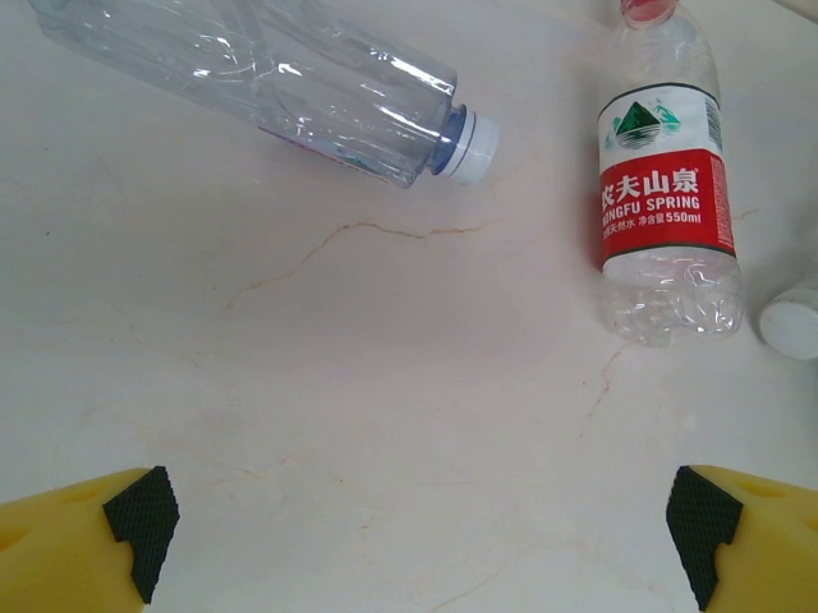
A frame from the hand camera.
Would tapping the white cap at pixel [795, 326] from the left move it closer to the middle of the image?
Answer:
no
To avoid crossing, the arm entering from the image's left edge should take which object, the bluish-white cap at pixel [474, 148] or the white cap at pixel [795, 326]?
Answer:
the bluish-white cap
